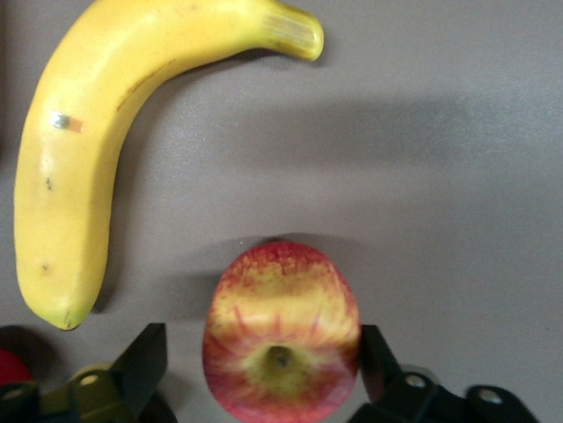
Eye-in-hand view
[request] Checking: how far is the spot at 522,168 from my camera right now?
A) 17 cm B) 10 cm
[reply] A) 17 cm
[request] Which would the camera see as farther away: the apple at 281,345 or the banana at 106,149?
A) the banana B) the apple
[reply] A) the banana
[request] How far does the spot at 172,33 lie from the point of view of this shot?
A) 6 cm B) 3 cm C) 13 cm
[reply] C) 13 cm
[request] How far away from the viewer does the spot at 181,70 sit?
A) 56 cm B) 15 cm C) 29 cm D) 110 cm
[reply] B) 15 cm
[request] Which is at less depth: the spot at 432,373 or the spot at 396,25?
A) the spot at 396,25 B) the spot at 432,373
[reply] A) the spot at 396,25
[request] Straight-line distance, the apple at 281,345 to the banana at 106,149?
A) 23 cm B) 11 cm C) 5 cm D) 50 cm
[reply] B) 11 cm
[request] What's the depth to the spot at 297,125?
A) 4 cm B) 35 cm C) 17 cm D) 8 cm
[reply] C) 17 cm
